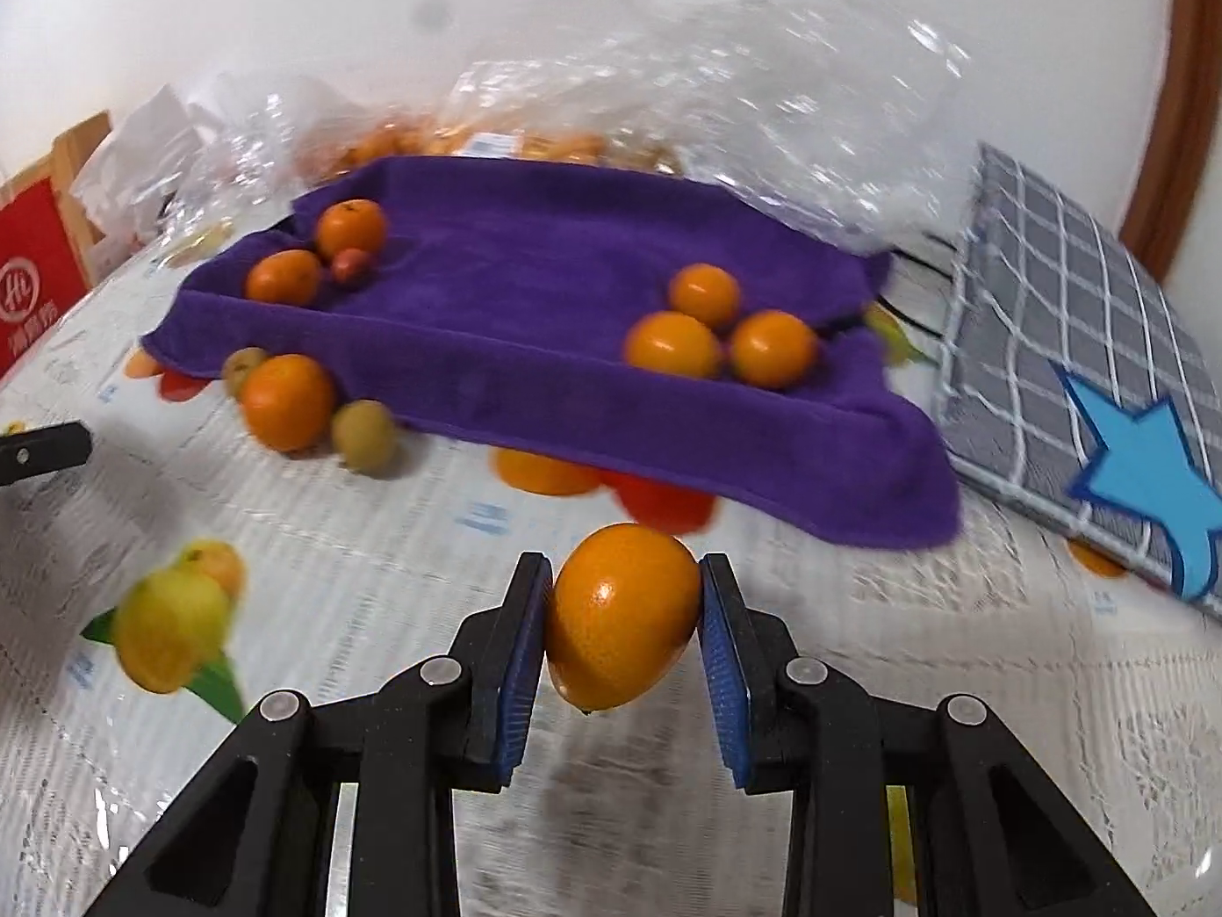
Input: I'm about to grab the smooth orange fruit located at (624, 608). How wide is it?
Output: 1.1 inches
